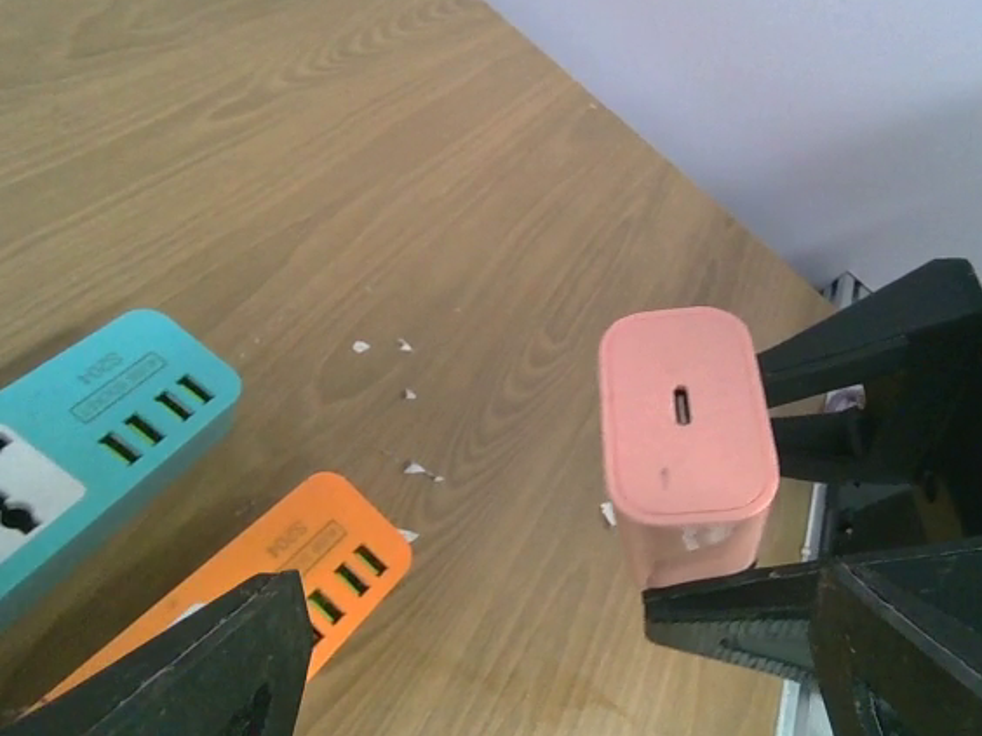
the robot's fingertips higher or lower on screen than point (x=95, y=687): higher
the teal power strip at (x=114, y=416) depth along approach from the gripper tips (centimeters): 11.9
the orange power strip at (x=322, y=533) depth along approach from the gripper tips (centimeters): 11.5
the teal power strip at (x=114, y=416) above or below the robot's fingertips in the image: above
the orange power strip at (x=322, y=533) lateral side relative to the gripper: left
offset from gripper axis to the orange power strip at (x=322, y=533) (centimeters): left by 8.0 / down by 8.0
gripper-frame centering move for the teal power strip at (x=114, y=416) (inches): left by 5.6 / down by 1.4
